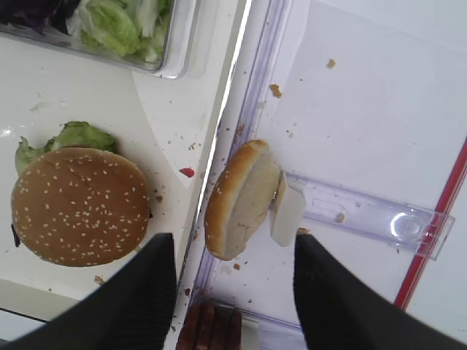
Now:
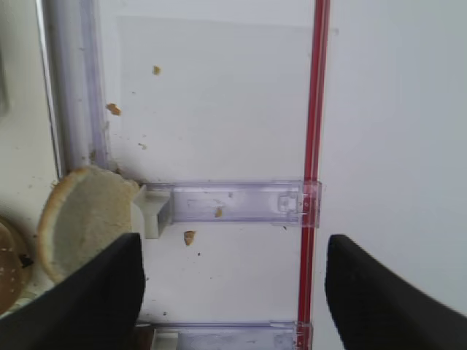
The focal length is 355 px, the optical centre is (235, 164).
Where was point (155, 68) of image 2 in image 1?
[330, 61]
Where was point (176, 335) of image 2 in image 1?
[257, 325]
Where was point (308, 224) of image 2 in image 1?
[423, 254]
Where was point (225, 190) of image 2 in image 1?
[355, 199]
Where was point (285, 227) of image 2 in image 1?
[398, 251]
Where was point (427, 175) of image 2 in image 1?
out of view
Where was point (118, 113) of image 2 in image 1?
[278, 95]
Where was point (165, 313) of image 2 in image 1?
[250, 301]
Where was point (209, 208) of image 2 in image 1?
[332, 211]
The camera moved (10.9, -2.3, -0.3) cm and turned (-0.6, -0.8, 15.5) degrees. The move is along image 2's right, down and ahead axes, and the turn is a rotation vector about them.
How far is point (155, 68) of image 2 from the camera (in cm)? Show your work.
In image 1: (330, 61)
Lens distortion: small
Without the rotation = (330, 61) rotated by (0.6, 0.8, -15.5) degrees = (304, 34)
Parallax in x = 304 − 155 = 149 px
Pixels from centre = 304 − 235 = 69 px
Depth = (focal length × move right − pixels from centre × move ahead) / parallax = (355 × 10.9 − 69 × (-0.3)) / 149 = (3869.5 − (-20.7)) / 149 = 3890.2 / 149 = 26.1 cm
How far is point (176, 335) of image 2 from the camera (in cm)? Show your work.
In image 1: (257, 325)
Lens distortion: small
Without the rotation = (257, 325) rotated by (0.6, 0.8, -15.5) degrees = (303, 309)
Parallax in x = 303 − 176 = 127 px
Pixels from centre = 303 − 235 = 68 px
Depth = (focal length × move right − pixels from centre × move ahead) / parallax = (355 × 10.9 − 68 × (-0.3)) / 127 = (3869.5 − (-20.4)) / 127 = 3889.9 / 127 = 30.6 cm
